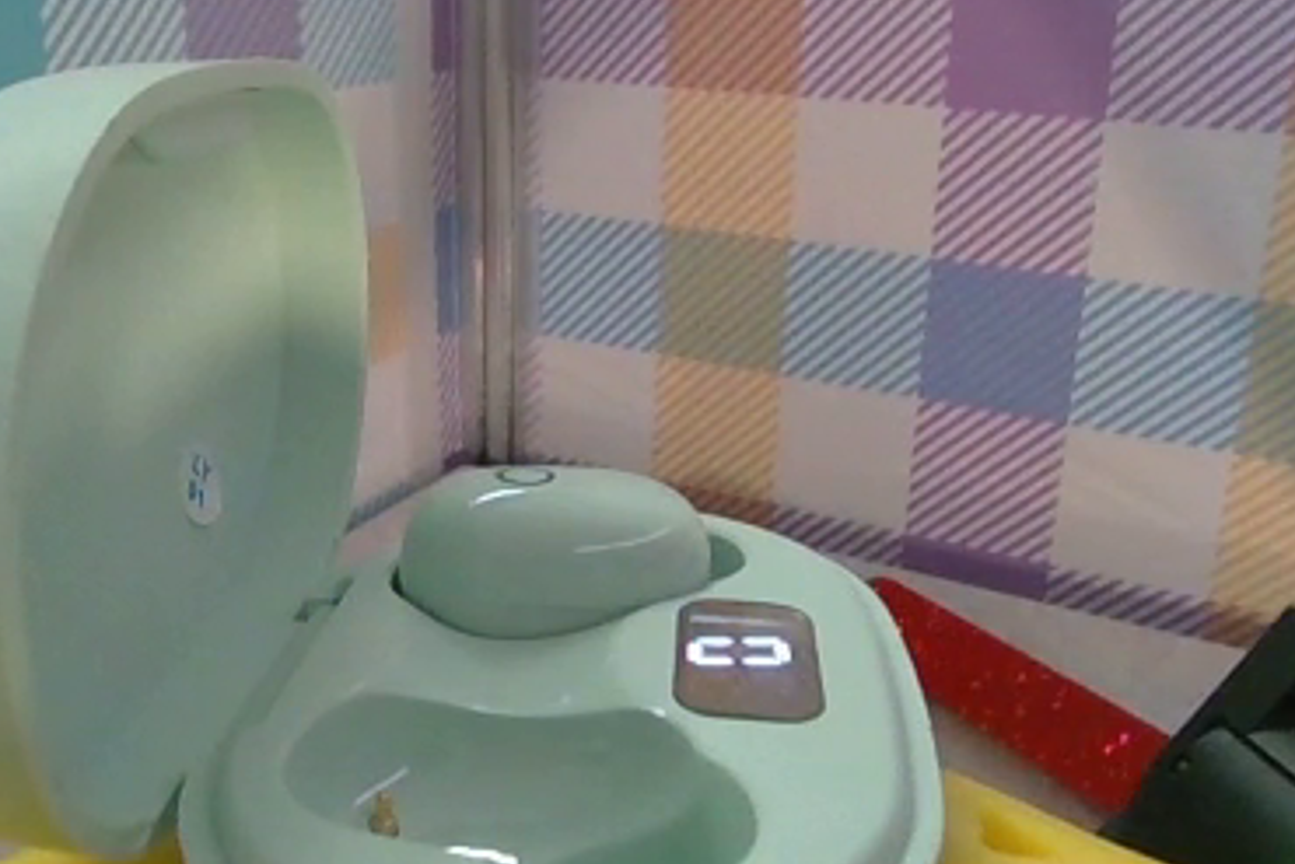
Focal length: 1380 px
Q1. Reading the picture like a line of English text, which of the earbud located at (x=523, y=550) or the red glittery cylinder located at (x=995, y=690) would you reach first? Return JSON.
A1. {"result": "the earbud"}

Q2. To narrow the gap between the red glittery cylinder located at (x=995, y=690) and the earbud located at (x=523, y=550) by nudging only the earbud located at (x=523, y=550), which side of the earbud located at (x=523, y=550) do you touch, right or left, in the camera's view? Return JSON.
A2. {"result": "left"}

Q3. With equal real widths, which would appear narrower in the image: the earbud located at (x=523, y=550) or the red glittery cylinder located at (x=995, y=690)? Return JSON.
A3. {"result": "the red glittery cylinder"}

